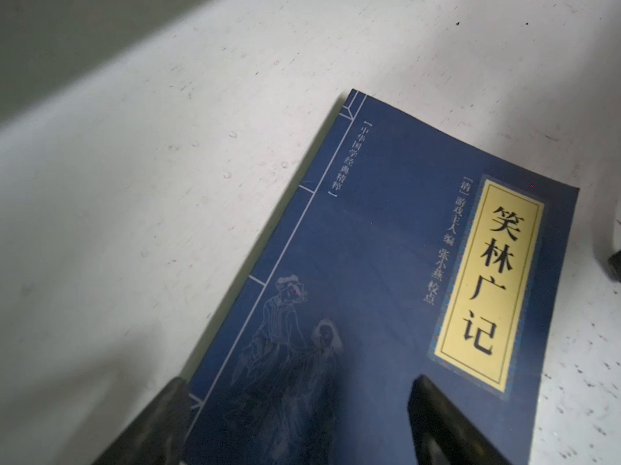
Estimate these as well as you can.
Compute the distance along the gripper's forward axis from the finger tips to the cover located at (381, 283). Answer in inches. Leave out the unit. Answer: 1.8
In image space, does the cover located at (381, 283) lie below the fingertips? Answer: no
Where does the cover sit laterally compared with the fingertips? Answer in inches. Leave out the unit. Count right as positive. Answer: 1.5
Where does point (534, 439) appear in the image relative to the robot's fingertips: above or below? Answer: below
